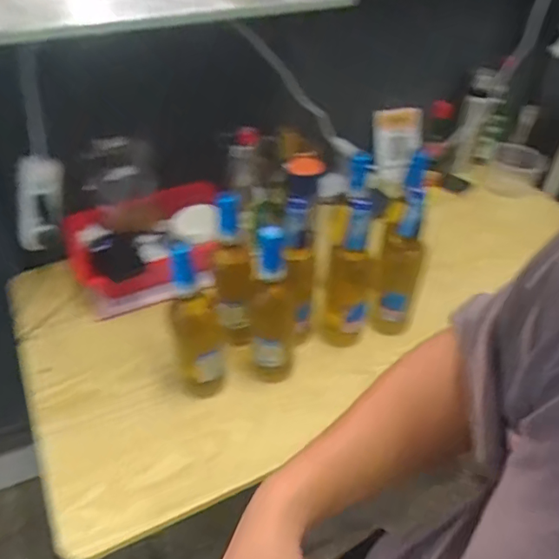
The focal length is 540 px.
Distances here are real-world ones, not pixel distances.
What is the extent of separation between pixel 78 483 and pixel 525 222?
3.624 feet

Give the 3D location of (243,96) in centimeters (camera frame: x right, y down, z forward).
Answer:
(-6.8, -34.4, 101.6)

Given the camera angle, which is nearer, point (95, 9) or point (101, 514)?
point (101, 514)

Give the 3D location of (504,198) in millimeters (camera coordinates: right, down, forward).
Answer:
(535, -193, 1282)

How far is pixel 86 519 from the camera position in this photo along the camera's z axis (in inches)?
27.92

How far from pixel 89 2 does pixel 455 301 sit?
816 millimetres

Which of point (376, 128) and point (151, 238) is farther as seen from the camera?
point (376, 128)

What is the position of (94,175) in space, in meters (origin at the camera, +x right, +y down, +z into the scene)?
(-0.368, -0.206, 1.070)

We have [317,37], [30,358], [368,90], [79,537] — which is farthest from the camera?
[368,90]

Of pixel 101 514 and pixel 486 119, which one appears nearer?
pixel 101 514

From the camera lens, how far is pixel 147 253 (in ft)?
3.473

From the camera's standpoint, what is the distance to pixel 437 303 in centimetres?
93.9

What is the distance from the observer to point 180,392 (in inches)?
32.76

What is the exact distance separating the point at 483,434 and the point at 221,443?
50.0cm

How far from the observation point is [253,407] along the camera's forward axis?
82.8 cm

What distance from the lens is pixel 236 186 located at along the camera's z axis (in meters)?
1.070

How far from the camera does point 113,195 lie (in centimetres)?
110.4

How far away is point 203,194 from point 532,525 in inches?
36.98

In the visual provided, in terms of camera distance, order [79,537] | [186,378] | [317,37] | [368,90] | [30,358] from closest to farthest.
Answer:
[79,537], [186,378], [30,358], [317,37], [368,90]

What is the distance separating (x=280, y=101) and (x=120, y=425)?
635 mm

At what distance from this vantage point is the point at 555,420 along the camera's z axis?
0.237 metres

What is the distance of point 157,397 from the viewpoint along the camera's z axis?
2.687 ft

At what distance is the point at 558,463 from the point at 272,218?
869 mm
